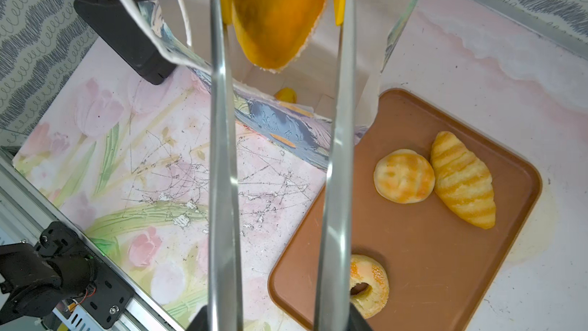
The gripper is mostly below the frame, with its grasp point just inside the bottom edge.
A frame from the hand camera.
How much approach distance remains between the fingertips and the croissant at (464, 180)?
9.4 in from the fingertips.
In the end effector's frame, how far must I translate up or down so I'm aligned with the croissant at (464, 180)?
The up/down move of the end effector in its own frame that lines it up with the croissant at (464, 180) is 2.6 in down.
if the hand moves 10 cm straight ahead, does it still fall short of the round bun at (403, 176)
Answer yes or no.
yes
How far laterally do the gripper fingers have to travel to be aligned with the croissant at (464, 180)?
10.2 in right, approximately.
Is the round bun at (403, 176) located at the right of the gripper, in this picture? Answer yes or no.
yes
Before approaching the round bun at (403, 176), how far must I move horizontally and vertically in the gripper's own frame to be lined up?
The gripper should go 7.0 in right and 2.5 in down.
